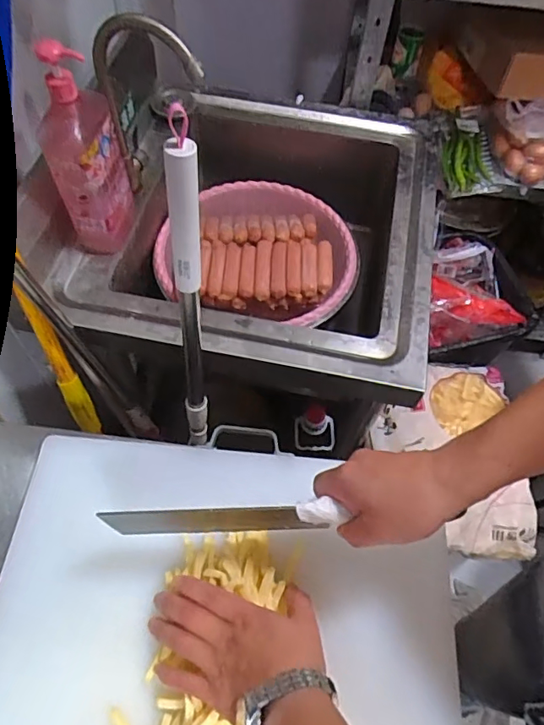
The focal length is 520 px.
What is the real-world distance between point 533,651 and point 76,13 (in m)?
1.30

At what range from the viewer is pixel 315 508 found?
456 millimetres

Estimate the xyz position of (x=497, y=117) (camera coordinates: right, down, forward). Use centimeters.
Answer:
(48.2, -52.5, 111.3)

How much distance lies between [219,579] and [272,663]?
10.8 centimetres

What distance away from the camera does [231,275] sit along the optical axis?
883mm

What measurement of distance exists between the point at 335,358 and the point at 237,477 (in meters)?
0.22

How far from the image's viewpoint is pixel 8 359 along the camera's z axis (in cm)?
89.9

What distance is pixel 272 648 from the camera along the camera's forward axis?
1.477 ft

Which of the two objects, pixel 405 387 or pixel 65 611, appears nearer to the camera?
pixel 65 611

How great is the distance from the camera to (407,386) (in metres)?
0.70

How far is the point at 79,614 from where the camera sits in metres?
0.56

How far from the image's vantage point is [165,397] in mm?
1090

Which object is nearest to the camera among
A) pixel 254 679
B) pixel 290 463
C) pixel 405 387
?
pixel 254 679

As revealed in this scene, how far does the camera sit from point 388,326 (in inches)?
29.88

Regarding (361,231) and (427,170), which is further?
(361,231)

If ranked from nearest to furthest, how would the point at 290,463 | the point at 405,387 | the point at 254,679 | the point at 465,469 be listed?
the point at 465,469, the point at 254,679, the point at 290,463, the point at 405,387

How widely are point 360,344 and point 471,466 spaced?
36.5 centimetres

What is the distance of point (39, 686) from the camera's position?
54.4cm

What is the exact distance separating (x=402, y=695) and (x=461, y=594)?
0.89 m

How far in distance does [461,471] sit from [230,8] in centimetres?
152.0

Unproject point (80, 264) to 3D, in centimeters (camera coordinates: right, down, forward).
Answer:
(-29.4, -15.1, 79.9)

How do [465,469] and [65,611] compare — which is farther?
[65,611]

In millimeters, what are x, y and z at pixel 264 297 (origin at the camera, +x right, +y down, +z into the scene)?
(-12, -109, 879)
